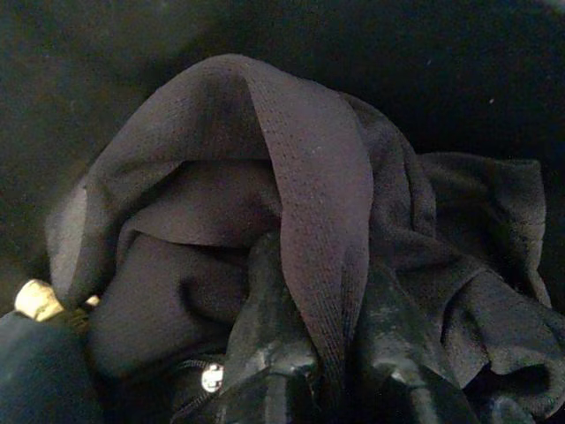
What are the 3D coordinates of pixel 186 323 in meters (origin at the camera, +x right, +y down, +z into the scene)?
(-0.026, 0.029, 0.093)

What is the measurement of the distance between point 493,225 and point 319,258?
103 millimetres

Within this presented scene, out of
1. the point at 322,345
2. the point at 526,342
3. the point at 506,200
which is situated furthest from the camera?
the point at 506,200

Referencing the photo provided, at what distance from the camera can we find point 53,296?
0.444ft

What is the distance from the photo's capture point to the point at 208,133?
0.287ft

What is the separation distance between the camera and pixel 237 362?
0.183 feet

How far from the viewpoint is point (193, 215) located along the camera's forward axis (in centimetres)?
10.0

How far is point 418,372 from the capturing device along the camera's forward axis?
53 millimetres

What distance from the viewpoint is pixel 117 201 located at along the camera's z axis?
0.109 meters

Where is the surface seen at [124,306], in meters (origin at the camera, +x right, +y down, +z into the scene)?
(-0.046, 0.028, 0.103)

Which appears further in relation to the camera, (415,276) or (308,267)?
(415,276)

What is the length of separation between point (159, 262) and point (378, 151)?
7.2 centimetres

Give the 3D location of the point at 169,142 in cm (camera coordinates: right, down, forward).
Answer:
(-2.9, -1.7, 9.0)

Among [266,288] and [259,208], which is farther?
[259,208]

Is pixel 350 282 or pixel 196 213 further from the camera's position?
pixel 196 213

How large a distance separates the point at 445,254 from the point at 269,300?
68mm

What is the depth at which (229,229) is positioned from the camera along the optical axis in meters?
0.096

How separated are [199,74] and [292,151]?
0.108 ft

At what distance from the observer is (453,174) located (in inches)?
5.24

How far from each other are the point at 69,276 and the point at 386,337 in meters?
0.116

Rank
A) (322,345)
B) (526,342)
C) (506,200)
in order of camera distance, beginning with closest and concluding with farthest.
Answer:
(322,345) → (526,342) → (506,200)

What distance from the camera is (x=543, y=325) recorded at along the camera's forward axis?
0.095 metres
